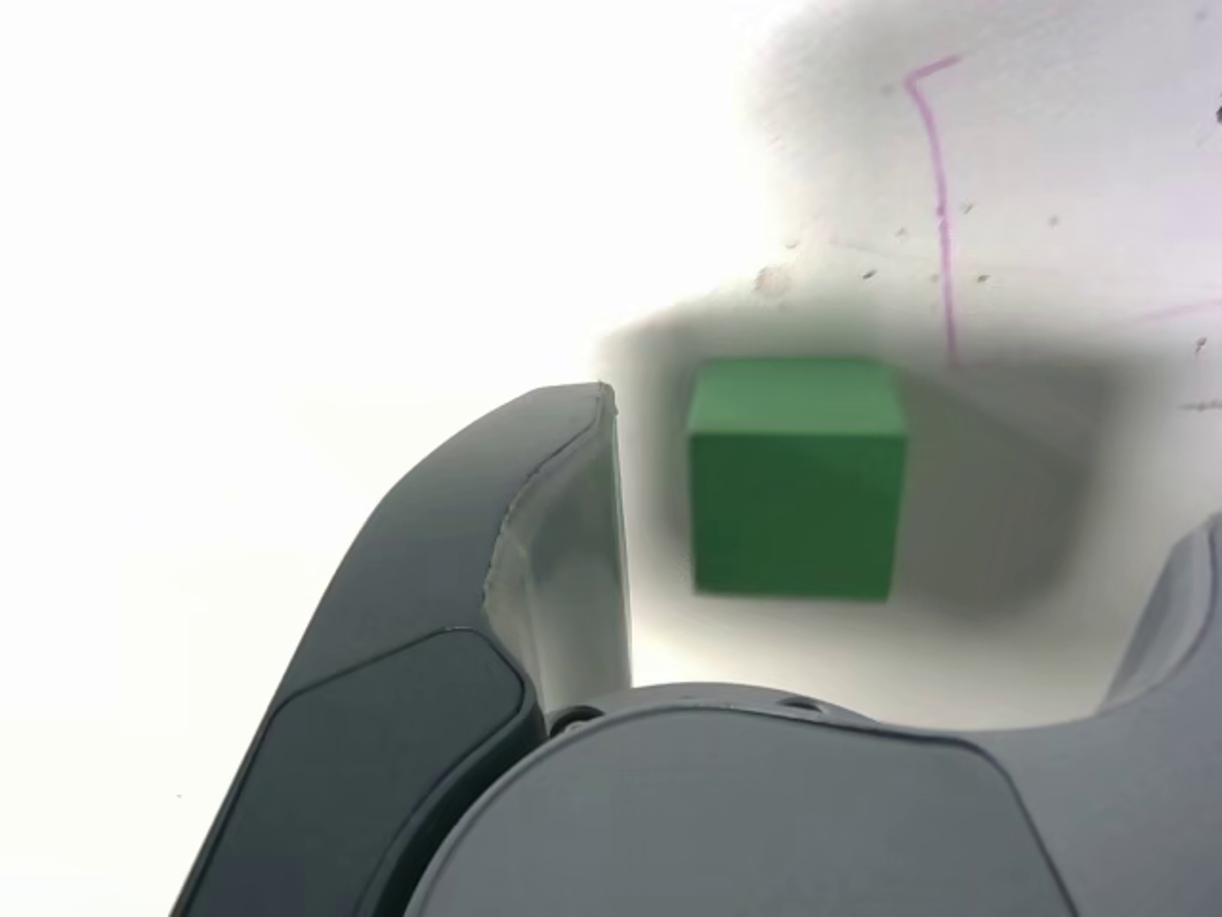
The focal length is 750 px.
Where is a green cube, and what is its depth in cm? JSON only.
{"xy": [795, 478], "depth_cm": 14.3}
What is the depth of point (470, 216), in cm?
17.0
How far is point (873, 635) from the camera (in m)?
0.205
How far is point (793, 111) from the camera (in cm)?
14.8
